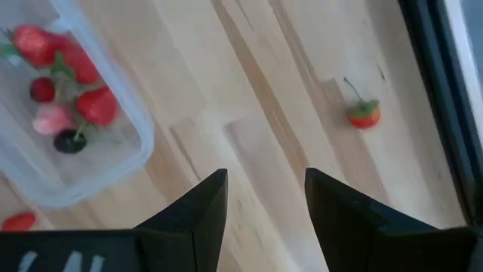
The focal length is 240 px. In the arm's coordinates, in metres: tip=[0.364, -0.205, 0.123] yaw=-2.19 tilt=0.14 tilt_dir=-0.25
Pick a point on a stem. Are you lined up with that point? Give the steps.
Stem: at (366, 104)
Spot straight below the gripper: (264, 124)
Offset right in the image ≈ 0.093 m
Offset up in the image ≈ 0.021 m
Image right, in the arm's axes = (cos(yaw), sin(yaw)) = (cos(-2.19), sin(-2.19)) = (-0.580, -0.814)
Image up, in the arm's axes = (-sin(yaw), cos(yaw)) = (0.814, -0.580)
Move = offset right × image right + offset up × image up = 0.093 × (-0.580, -0.814) + 0.021 × (0.814, -0.580) = (-0.037, -0.088) m
Target = tip + move = (0.364, -0.205) + (-0.037, -0.088) = (0.327, -0.293) m
Distance to move = √((-0.037)² + (-0.088)²) = 0.095 m
Lined up (within 0.02 m)? 0.095 ≥ 0.02, so no
